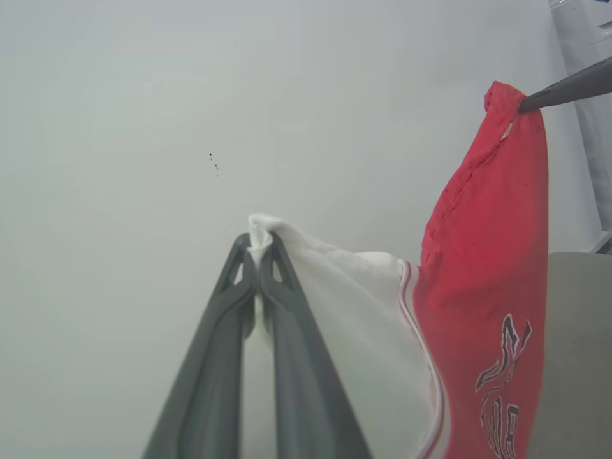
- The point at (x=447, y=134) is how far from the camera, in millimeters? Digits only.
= 816
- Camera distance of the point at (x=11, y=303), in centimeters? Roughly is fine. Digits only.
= 50
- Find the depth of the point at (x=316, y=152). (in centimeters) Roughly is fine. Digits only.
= 69
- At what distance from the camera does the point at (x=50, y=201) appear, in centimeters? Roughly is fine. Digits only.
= 51
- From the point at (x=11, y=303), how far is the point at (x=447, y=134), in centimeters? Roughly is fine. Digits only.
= 100
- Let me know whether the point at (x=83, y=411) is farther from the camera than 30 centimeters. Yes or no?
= yes
